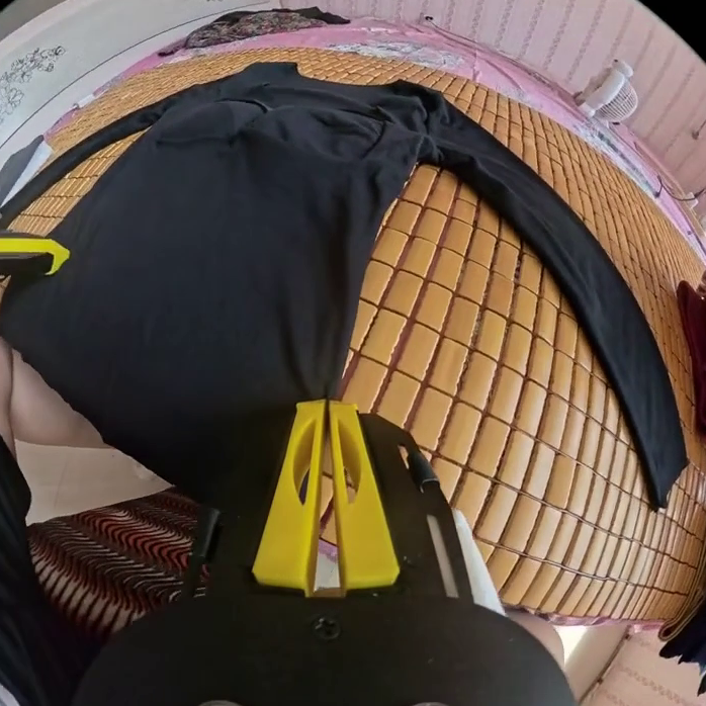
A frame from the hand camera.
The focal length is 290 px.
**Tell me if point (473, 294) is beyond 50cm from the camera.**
No

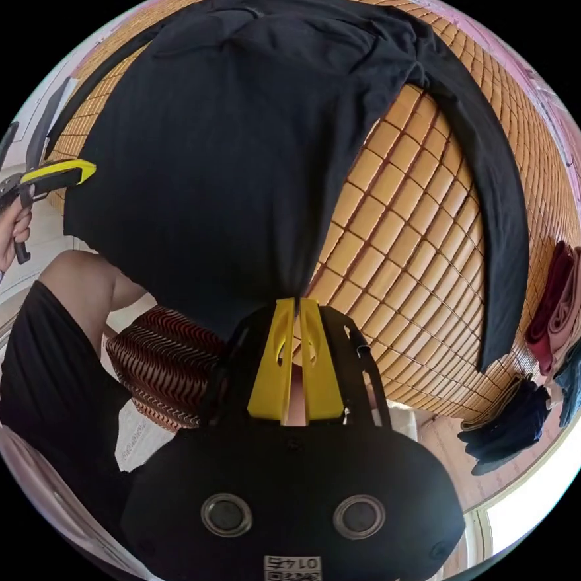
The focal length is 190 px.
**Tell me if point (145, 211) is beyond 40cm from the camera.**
No

